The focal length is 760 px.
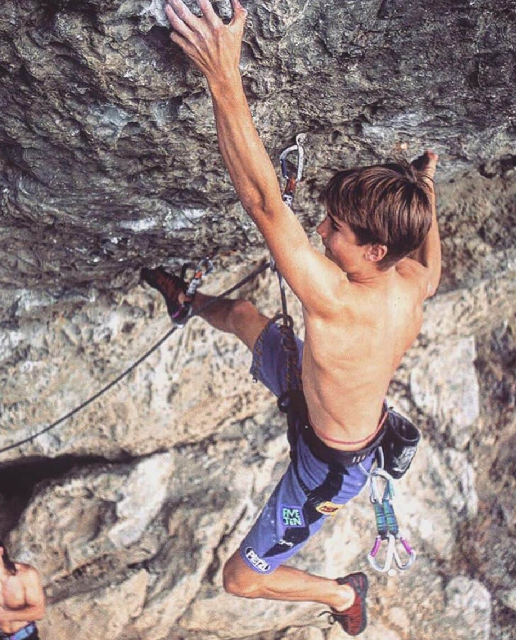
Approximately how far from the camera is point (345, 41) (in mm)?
2451

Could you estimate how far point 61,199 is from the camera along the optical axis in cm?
290

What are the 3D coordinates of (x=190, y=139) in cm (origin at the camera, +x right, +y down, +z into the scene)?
(-24, -64, 271)

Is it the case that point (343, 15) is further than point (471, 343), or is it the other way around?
point (471, 343)

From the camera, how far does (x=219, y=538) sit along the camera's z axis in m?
4.50

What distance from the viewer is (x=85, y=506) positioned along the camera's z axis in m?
4.45

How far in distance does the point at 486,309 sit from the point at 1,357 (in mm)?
2865

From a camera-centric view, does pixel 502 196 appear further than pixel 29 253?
Yes

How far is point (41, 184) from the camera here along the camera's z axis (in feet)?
9.26

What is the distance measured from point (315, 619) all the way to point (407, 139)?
3065 mm

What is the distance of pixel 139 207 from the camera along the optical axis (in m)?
3.09

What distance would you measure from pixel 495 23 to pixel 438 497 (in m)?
3.46

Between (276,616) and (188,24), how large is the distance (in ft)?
11.9

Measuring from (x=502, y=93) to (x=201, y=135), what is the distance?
3.70 ft

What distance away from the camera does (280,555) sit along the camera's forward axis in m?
3.45

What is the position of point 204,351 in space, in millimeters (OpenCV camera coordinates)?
(-301, 173, 4284)

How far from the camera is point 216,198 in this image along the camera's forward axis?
3.17m

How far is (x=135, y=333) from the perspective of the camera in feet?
13.2

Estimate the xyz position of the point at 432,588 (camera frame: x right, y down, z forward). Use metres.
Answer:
(1.16, 1.78, 5.09)

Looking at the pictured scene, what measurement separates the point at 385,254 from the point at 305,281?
0.34 m

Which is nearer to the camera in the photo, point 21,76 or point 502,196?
point 21,76

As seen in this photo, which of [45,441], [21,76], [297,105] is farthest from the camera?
[45,441]

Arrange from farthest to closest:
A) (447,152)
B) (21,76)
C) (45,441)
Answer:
(45,441) → (447,152) → (21,76)
